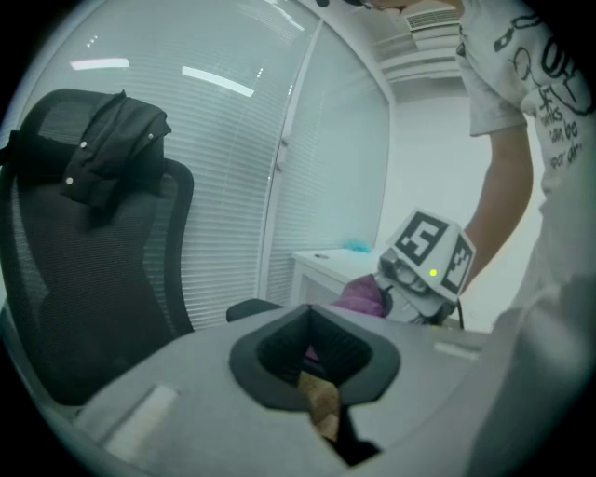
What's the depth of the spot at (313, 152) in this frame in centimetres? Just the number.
59.3
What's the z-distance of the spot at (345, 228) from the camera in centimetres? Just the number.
87.3
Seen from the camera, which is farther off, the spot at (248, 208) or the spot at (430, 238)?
spot at (248, 208)
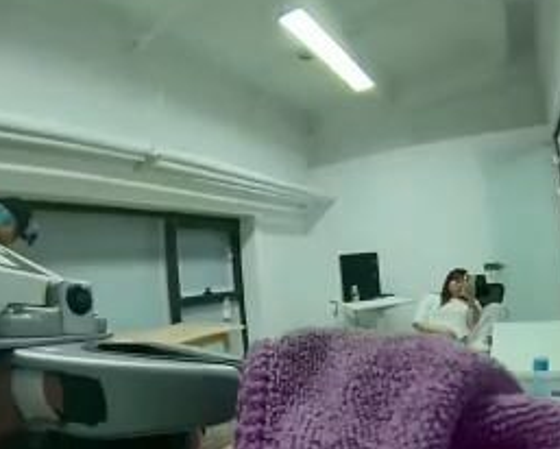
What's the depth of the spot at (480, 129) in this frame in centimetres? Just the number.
318.3
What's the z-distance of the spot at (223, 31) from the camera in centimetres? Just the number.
299.7
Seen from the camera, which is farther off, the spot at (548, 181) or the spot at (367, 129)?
spot at (367, 129)
